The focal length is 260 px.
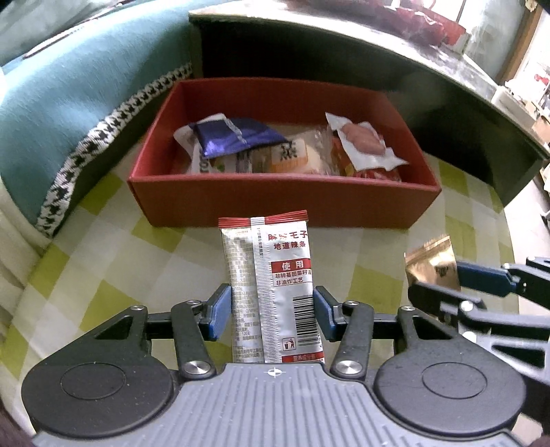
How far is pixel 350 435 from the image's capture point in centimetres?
3.8

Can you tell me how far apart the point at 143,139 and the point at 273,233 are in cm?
25.8

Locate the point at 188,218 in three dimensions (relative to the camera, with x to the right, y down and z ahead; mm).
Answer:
(-79, -13, 227)

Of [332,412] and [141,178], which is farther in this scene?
[141,178]

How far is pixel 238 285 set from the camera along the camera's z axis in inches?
5.81

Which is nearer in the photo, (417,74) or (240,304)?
(240,304)

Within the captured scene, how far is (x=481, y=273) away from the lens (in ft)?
0.418

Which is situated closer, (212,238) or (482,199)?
(212,238)

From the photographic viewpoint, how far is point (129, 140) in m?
0.277

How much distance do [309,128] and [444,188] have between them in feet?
0.687

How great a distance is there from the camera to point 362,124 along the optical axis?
0.277 meters

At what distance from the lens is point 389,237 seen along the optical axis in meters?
0.253

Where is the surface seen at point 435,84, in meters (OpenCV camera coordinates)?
(0.214, -0.197, 0.249)

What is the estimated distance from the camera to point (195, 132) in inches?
9.61

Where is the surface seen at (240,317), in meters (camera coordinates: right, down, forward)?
(-0.020, 0.050, 0.143)

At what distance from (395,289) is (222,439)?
227mm

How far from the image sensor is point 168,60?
277mm

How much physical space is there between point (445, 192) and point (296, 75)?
0.270m

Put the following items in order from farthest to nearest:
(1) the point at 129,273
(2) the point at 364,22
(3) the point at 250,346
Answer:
(2) the point at 364,22 → (1) the point at 129,273 → (3) the point at 250,346

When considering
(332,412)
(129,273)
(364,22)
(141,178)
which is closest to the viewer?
(332,412)

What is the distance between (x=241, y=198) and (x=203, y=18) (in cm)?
29.2

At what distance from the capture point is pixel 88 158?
0.628 ft

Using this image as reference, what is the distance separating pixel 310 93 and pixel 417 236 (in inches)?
8.74
